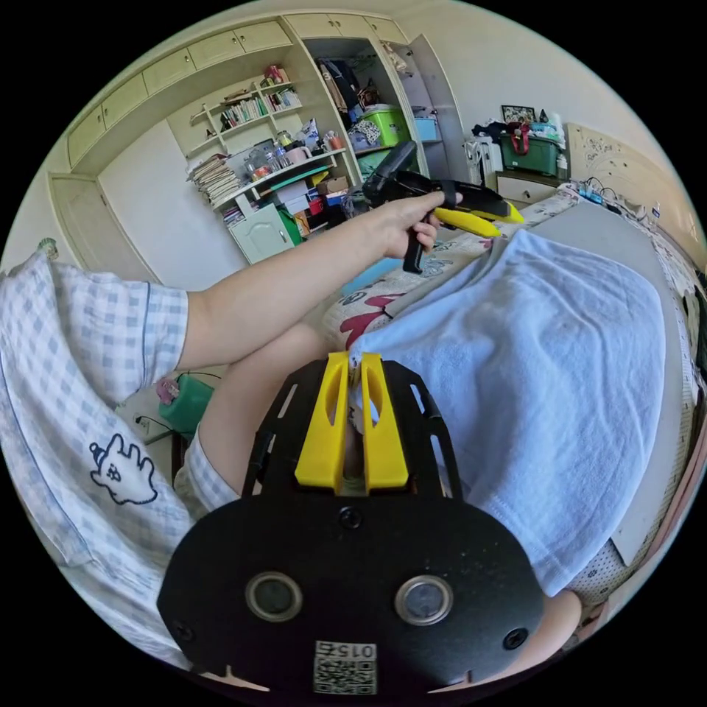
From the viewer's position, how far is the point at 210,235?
69.57 inches

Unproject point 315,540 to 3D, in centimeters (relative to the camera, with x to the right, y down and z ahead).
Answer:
(-1.1, 4.5, 4.2)

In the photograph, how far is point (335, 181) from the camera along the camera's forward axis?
5.446ft

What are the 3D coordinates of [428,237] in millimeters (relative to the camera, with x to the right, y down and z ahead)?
(91, -162, 235)

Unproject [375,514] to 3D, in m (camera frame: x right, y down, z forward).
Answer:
(0.005, 0.041, 0.048)

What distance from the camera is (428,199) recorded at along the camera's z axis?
198mm

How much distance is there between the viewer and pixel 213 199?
1.246 meters

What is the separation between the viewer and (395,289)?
0.302 m

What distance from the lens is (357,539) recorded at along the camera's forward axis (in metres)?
0.042

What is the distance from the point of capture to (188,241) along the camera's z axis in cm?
164.5

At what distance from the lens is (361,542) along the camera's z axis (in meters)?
0.042

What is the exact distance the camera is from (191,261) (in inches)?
71.41
